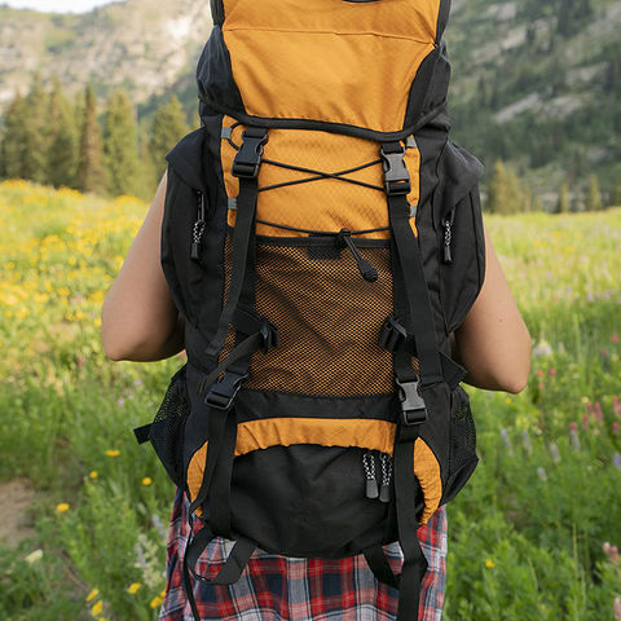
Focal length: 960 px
**what is distance between the webbing strap at 413,285 and the zipper pull cord at 198,228**
0.278 m.

**what is distance between the spot at 427,390 and the spot at 208,524**
0.325 m.

**what is distance between the side release buckle at 395,170 and the spot at 401,474**
0.372 m.

